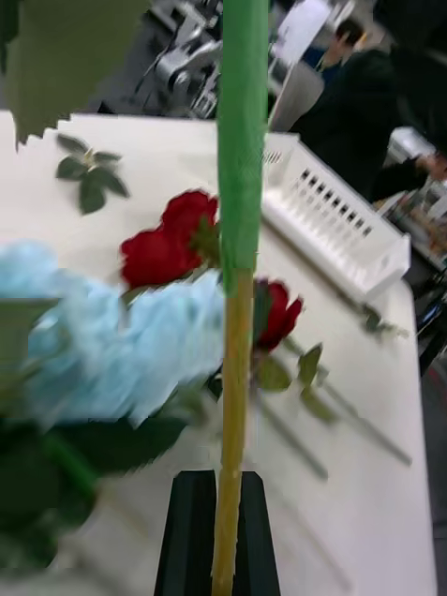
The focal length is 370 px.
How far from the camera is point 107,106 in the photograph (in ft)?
7.45

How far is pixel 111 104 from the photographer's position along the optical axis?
2.36 m

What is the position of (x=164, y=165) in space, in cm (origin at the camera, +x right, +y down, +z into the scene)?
(-10.2, -23.0, 63.6)

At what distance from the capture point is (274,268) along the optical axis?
61.6 centimetres

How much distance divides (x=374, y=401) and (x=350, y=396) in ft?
0.17

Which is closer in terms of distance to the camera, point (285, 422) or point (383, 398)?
point (285, 422)

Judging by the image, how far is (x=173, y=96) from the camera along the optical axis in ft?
6.68

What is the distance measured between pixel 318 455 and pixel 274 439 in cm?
5.9

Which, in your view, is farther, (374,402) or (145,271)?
(374,402)

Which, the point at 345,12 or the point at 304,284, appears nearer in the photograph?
the point at 304,284

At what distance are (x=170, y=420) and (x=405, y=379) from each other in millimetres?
532

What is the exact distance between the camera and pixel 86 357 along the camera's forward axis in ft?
0.68

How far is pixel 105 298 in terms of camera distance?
0.23 meters

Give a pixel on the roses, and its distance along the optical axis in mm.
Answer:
(168, 247), 371 mm

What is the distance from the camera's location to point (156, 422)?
22.6cm

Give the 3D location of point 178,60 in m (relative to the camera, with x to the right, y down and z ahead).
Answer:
(-0.234, -1.238, 1.893)

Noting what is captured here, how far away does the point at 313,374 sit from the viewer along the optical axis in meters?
0.44
